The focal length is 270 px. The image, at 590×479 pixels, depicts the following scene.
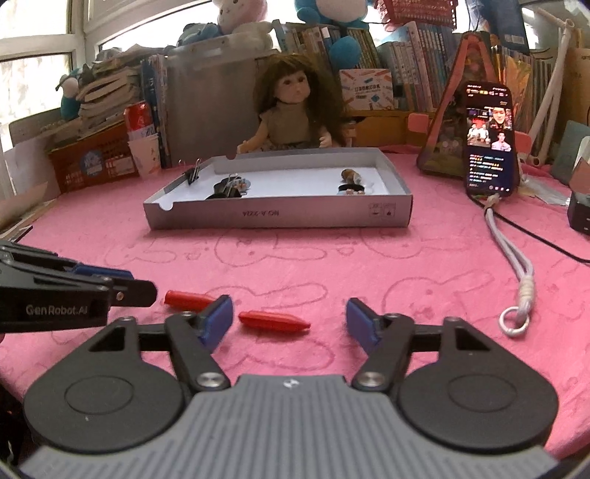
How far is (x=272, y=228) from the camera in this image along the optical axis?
0.945ft

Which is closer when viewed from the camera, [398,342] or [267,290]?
[398,342]

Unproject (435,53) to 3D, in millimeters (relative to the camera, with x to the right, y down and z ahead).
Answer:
(345, -435, 485)

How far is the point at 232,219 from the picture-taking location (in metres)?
0.287

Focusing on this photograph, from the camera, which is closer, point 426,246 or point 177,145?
point 426,246

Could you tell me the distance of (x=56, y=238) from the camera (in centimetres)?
33.0

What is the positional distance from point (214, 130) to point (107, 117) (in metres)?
0.299

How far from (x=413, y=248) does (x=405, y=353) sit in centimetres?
18.2

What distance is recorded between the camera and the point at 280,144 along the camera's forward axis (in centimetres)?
52.9

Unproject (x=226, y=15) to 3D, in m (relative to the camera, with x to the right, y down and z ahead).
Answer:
(-0.172, -0.579, 0.541)

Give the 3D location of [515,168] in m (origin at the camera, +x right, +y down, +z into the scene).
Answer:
(0.318, -0.094, 0.286)

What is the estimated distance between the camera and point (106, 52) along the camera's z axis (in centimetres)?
56.6

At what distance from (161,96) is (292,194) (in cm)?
46.2

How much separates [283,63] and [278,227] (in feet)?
1.111

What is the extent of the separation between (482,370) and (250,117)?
62.2 centimetres

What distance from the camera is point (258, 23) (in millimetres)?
533

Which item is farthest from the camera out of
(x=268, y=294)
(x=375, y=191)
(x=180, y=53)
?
(x=180, y=53)

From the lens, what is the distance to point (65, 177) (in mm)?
636

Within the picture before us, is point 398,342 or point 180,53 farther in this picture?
point 180,53

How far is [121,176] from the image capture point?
62.5 centimetres

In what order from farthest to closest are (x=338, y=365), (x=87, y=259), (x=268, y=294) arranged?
(x=87, y=259)
(x=268, y=294)
(x=338, y=365)

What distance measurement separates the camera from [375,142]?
0.569m

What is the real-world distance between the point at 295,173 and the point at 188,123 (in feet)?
1.091
